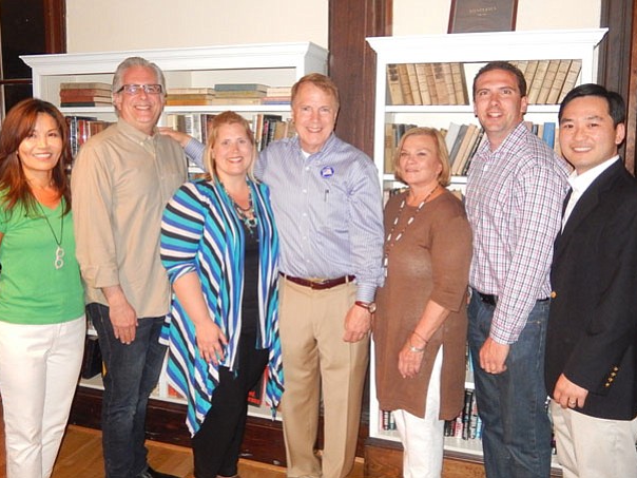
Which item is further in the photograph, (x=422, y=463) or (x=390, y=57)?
(x=390, y=57)

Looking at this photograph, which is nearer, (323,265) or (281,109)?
(323,265)

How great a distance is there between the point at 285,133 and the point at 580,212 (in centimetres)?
152

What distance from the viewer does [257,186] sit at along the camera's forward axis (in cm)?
230

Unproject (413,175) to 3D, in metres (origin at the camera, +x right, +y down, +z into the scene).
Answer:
(0.35, -0.23, 2.12)

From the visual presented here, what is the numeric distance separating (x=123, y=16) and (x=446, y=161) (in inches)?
87.4

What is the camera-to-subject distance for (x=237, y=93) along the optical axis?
9.38 ft

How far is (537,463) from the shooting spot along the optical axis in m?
2.02

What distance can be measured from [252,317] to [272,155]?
0.68 meters

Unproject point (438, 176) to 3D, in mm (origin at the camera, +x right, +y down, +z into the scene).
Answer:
(453, -236, 2167)

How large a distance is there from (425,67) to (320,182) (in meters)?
0.82

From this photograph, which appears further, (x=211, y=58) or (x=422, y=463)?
(x=211, y=58)

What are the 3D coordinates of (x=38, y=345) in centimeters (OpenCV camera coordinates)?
(-98, 37, 200)

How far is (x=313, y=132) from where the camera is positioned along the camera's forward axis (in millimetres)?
2234

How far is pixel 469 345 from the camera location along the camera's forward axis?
218 cm

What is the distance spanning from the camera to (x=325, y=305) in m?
2.30

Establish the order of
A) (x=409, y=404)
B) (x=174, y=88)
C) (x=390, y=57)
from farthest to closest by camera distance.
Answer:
(x=174, y=88) > (x=390, y=57) > (x=409, y=404)

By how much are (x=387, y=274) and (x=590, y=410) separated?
0.80 meters

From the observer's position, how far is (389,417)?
112 inches

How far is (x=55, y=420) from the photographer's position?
2.13 metres

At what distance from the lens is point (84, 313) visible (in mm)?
2180

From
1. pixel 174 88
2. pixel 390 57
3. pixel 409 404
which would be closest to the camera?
pixel 409 404

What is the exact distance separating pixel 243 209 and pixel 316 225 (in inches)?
11.7
